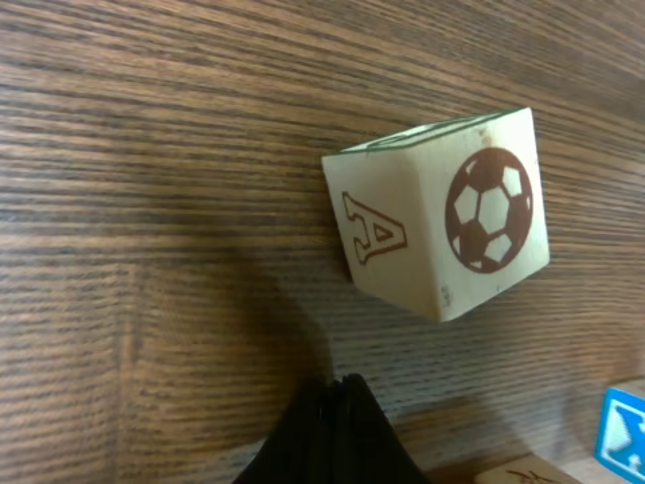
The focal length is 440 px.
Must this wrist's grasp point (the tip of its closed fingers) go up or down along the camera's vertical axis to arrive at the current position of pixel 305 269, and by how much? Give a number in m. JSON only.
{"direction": "up", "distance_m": 0.028}

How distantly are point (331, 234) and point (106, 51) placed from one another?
53 mm

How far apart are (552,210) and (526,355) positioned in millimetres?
45

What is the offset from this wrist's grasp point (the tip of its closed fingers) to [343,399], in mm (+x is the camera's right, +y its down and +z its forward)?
(2, -4, -12)

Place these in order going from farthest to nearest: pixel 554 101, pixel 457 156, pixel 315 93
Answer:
pixel 554 101 > pixel 315 93 > pixel 457 156

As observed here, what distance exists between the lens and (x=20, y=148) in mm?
69

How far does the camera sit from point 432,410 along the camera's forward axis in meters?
0.117

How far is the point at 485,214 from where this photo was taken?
0.243ft

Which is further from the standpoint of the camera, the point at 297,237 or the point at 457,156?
the point at 297,237

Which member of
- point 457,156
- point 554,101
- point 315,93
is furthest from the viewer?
point 554,101

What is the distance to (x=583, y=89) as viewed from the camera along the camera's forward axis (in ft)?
0.421

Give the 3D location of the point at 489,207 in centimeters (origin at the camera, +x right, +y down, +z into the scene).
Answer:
(2.9, -0.6, 7.4)

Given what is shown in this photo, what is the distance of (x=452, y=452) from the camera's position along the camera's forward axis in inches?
4.84

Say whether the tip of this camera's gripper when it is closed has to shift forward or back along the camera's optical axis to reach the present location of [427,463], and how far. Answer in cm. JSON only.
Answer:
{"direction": "forward", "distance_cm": 2.4}

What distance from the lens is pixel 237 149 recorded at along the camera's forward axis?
3.32 inches

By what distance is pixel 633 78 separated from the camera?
139 millimetres

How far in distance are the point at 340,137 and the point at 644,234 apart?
5.13 inches

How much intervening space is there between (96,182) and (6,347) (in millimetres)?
31

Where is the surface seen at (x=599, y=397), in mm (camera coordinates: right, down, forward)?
(102, 57, 155)

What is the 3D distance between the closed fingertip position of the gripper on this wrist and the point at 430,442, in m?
0.042

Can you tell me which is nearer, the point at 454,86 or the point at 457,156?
the point at 457,156

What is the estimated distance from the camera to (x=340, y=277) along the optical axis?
98 millimetres

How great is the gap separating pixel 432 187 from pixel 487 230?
1.4 cm

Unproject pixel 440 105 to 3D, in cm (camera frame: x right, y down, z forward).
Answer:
(2.8, -3.3, 10.4)

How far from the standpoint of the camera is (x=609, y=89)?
134mm

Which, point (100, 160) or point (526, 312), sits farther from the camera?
point (526, 312)
